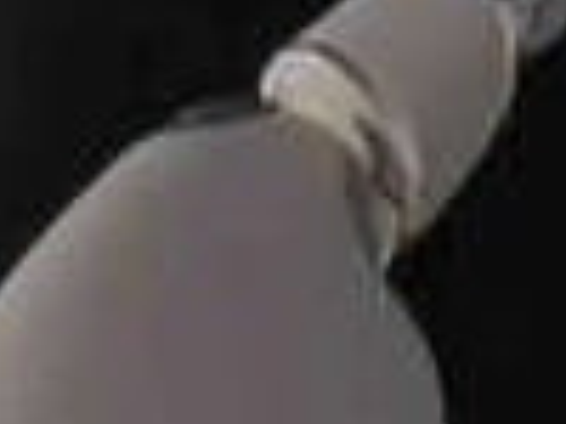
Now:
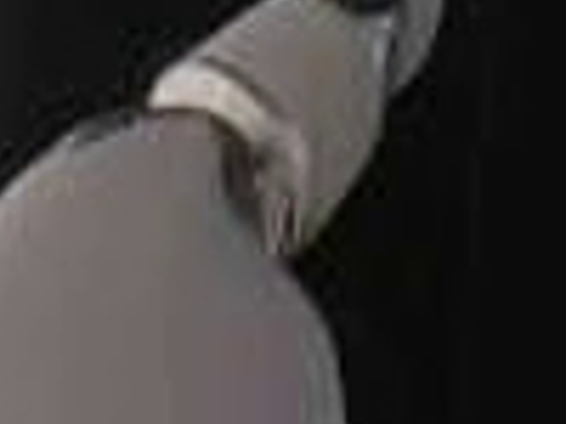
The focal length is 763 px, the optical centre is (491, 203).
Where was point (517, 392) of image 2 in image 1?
[520, 289]
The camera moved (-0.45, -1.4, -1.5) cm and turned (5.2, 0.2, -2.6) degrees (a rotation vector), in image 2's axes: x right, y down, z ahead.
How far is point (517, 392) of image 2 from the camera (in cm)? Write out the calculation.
Same point in image 1: (520, 289)
Lens distortion: too large to triangulate
Estimated depth ≈ 63.3 cm
